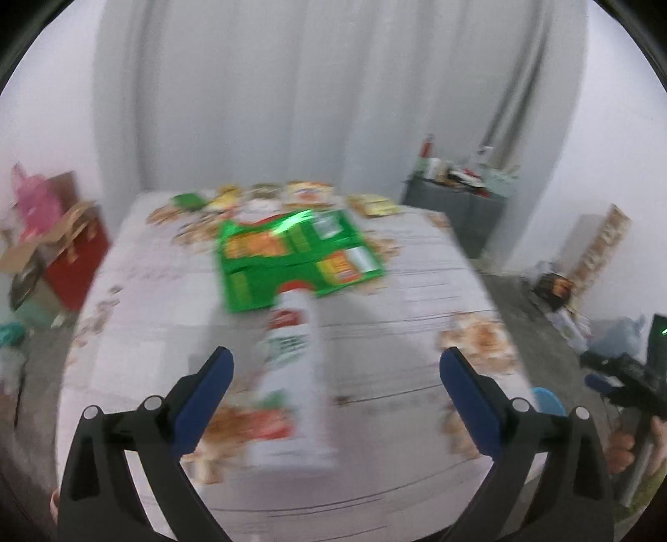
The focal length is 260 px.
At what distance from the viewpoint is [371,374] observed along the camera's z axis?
0.262 m

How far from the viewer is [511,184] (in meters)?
1.073

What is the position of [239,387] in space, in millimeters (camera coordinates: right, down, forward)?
(-93, 105, 227)

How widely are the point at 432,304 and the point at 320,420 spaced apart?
0.255 meters

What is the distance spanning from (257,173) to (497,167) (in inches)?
49.12

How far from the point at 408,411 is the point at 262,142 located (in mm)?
1046

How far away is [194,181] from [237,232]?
849 millimetres

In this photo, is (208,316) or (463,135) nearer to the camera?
(208,316)

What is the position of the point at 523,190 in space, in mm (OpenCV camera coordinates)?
(1049, -501, 1056)

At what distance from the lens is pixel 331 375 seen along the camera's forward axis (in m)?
0.255

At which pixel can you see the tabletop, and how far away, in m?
(417, 292), 0.371 m

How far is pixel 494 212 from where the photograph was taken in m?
1.130

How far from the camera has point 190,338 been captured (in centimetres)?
25.4

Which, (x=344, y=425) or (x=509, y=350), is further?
(x=509, y=350)

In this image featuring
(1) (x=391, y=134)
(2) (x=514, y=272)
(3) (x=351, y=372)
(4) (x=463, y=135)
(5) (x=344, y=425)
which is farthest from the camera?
(2) (x=514, y=272)

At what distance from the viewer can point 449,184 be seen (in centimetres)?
104.6

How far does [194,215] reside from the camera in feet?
1.422

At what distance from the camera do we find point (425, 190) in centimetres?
100.9
